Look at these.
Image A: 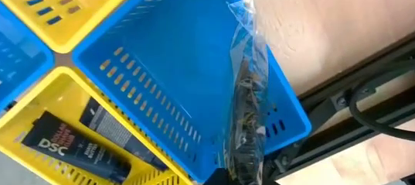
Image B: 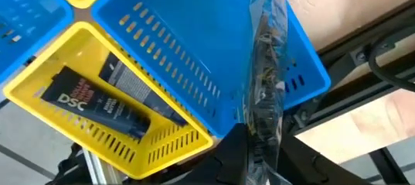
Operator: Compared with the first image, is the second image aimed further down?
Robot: yes
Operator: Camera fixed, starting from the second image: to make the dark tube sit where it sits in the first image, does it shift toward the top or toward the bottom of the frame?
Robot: toward the bottom
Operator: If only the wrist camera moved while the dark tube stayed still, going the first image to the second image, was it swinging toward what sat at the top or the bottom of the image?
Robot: the bottom
